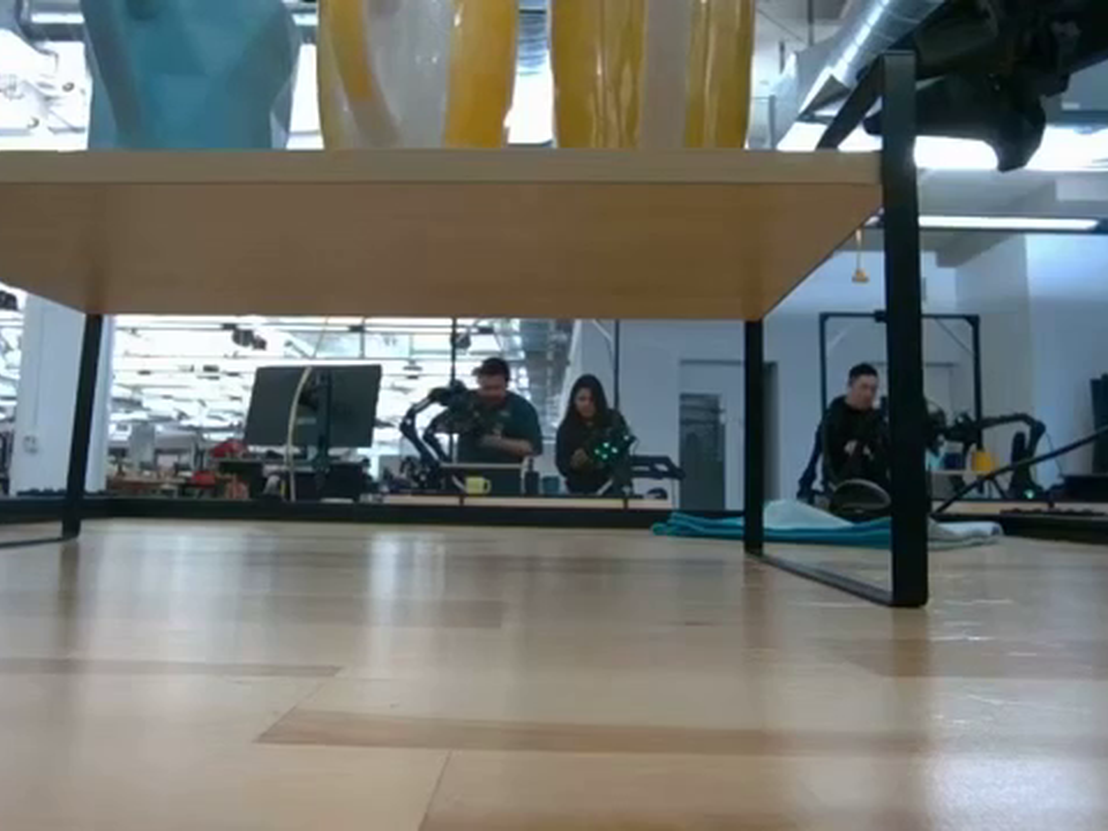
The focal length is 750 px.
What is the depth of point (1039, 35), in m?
0.426
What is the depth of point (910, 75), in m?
0.428
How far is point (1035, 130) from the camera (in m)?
0.469
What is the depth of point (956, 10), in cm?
41.6
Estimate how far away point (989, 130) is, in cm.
46.4
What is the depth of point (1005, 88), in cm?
46.2
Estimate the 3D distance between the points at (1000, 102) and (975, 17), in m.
0.081
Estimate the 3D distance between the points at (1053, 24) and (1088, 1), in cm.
1.7
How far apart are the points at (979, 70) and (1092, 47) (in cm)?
7.2
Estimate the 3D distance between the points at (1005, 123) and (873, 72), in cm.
12.9
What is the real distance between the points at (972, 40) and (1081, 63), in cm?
7.3
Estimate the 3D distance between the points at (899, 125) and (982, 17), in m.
0.086
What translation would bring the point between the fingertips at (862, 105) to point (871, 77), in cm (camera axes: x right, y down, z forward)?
-0.8, -0.4, -3.0
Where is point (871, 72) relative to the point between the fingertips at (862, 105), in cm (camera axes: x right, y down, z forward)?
-0.7, -0.7, -3.0
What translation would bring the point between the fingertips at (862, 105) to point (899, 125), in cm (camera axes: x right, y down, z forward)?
2.8, 0.9, 1.0
